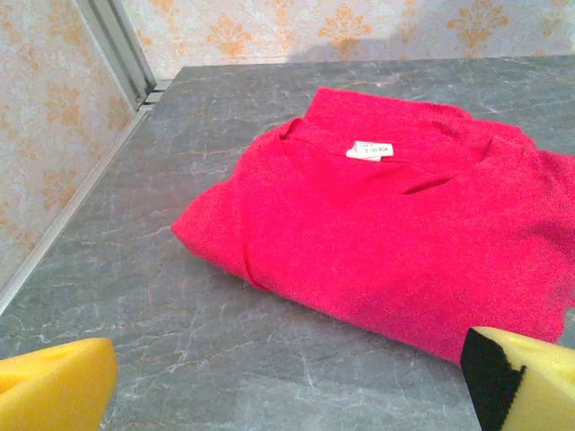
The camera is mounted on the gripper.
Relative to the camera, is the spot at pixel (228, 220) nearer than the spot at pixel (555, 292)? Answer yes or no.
no
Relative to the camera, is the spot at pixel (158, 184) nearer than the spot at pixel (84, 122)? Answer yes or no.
yes
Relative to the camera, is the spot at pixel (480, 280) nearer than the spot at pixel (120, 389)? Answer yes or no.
yes
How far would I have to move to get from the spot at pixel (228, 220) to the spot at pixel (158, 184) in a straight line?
0.132 m
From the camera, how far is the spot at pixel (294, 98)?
Maybe 0.396 m.
